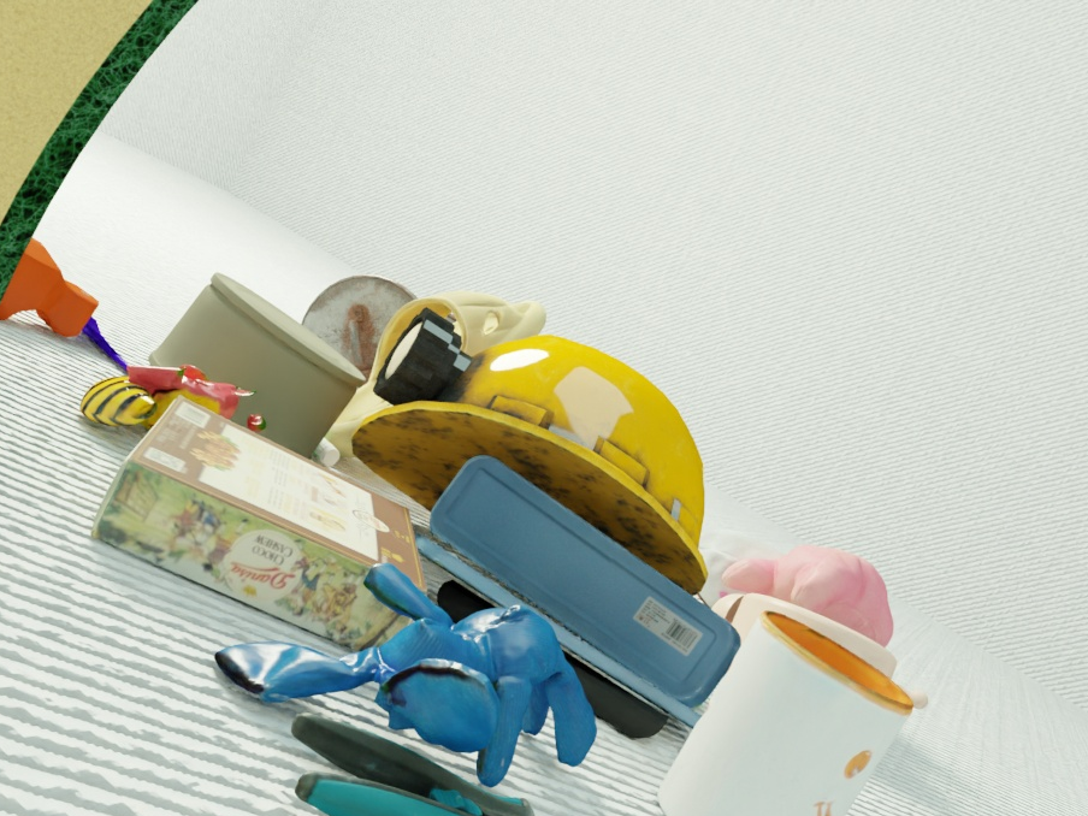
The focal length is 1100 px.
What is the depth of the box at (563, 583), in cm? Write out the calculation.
Edges: (440, 495), (717, 684)
Real size ≈ 19.4 cm
Apparent size = sqrt((717 - 440)^2 + (684 - 495)^2) = 335 px
Distance from the camera = focal length * real size / apparent size = 1100 * 19.4 / 335 = 63.7 cm
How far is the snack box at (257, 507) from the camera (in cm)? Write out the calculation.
Edges: (134, 448), (424, 586)
Real size ≈ 16.1 cm
Apparent size = sqrt((424 - 134)^2 + (586 - 448)^2) = 321 px
Distance from the camera = focal length * real size / apparent size = 1100 * 16.1 / 321 = 55.2 cm
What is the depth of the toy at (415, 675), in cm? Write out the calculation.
Edges: (251, 643), (572, 764)
Real size ≈ 14.1 cm
Apparent size = sqrt((572 - 251)^2 + (764 - 643)^2) = 343 px
Distance from the camera = focal length * real size / apparent size = 1100 * 14.1 / 343 = 45.2 cm
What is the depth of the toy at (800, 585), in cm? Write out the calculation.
Edges: (707, 553), (890, 609)
Real size ≈ 17.9 cm
Apparent size = sqrt((890 - 707)^2 + (609 - 553)^2) = 191 px
Distance from the camera = focal length * real size / apparent size = 1100 * 17.9 / 191 = 103.1 cm
